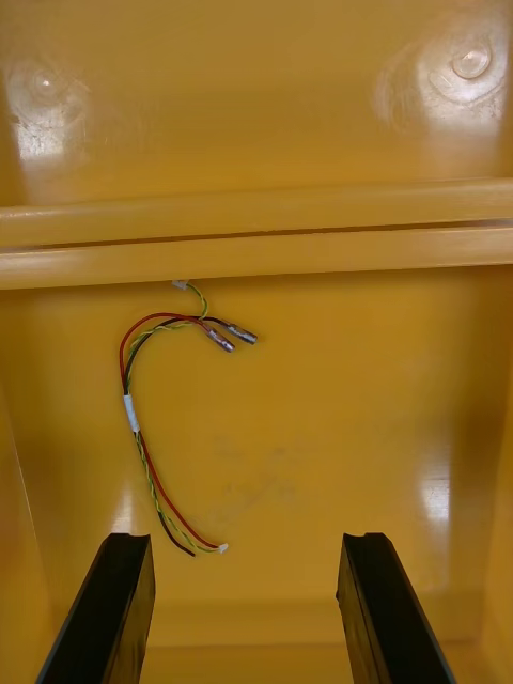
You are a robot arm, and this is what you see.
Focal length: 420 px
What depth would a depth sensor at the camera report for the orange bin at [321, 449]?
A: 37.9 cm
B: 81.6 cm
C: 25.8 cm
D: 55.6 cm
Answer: C
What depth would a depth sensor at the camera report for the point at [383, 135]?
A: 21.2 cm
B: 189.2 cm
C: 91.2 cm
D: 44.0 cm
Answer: A
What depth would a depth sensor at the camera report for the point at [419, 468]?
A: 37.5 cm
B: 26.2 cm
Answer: B
